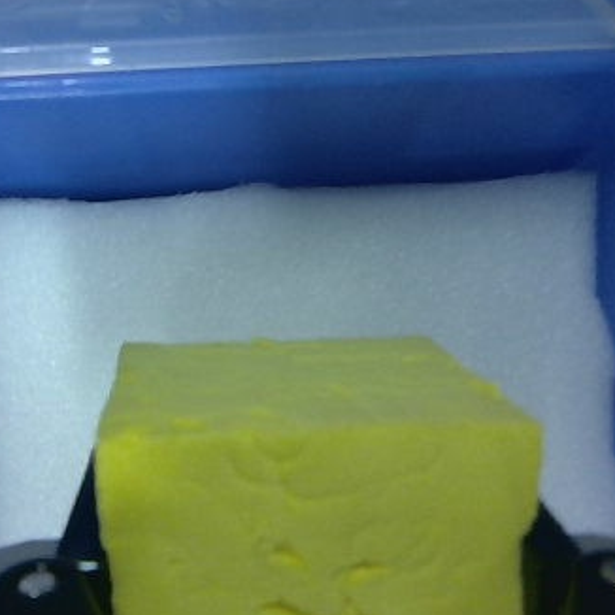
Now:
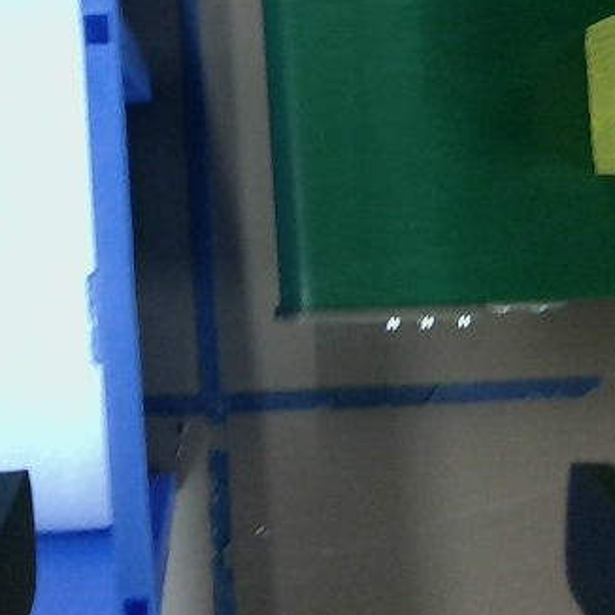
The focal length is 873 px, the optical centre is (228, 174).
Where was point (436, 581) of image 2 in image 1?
out of view
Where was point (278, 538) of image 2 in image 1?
out of view
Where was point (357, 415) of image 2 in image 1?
out of view
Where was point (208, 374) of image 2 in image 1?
out of view
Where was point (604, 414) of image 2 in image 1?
out of view
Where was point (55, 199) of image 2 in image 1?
out of view
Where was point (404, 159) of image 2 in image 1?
out of view
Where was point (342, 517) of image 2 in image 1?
out of view
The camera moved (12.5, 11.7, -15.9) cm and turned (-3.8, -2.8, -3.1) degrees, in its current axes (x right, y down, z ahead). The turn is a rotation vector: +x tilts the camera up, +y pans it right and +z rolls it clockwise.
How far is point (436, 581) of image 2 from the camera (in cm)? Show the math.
Match in image 1: out of view, so can't triangulate
Depth by eye ≈ 42.1 cm
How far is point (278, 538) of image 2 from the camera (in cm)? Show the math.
Match in image 1: out of view, so can't triangulate
Depth by eye ≈ 42.3 cm
